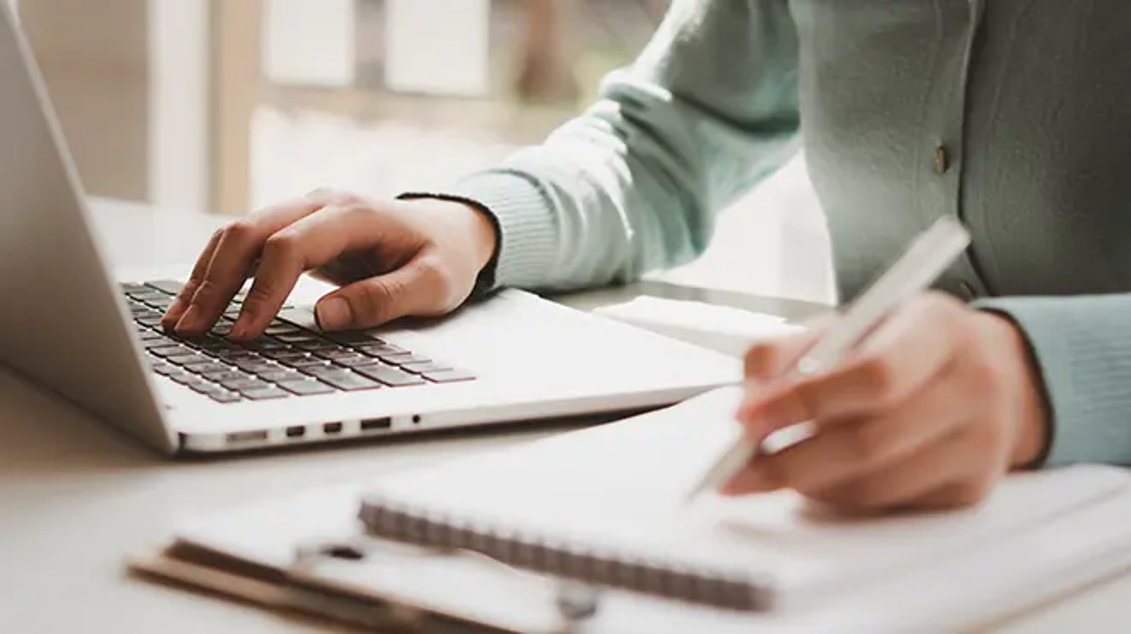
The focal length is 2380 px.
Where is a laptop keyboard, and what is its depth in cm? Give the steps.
Location: (273, 357)
Edges: (139, 336), (472, 377)
Span in the image = sqrt((472 - 139)**2 + (377 - 336)**2) = 336 px
Actual span ~ 17.1 cm
Depth = focal length * actual span / span in the image = 2380 * 17.1 / 336 = 121.1 cm
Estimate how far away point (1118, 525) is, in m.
0.97
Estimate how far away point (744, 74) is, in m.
1.79
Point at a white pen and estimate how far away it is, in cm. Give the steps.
Location: (857, 326)
Edges: (689, 497), (960, 223)
Span in the image = sqrt((960 - 689)**2 + (497 - 223)**2) = 385 px
Actual span ~ 15.4 cm
Depth = focal length * actual span / span in the image = 2380 * 15.4 / 385 = 95.2 cm
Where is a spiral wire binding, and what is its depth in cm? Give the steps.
Location: (568, 559)
Edges: (359, 514), (766, 600)
Span in the image = sqrt((766 - 359)**2 + (600 - 514)**2) = 416 px
Actual span ~ 15.1 cm
Depth = focal length * actual span / span in the image = 2380 * 15.1 / 416 = 86.4 cm
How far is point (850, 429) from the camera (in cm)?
95.7
